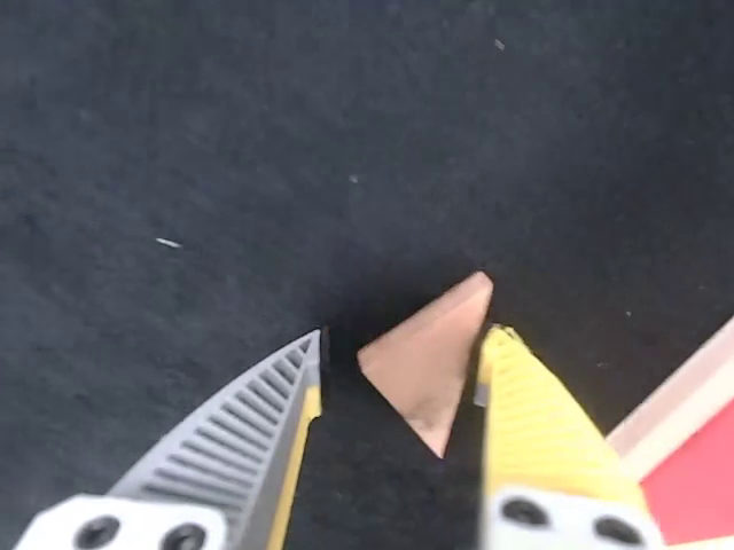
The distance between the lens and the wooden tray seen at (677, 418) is 0.130m.
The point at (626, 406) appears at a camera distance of 0.132m.
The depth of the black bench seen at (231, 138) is 0.104m.
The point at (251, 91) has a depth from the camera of 0.101m.
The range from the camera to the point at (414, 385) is 0.124m.
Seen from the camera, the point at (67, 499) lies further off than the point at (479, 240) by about 0.020m.
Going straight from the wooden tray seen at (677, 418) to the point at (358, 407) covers 0.079m.
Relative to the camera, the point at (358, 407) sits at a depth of 0.128m.
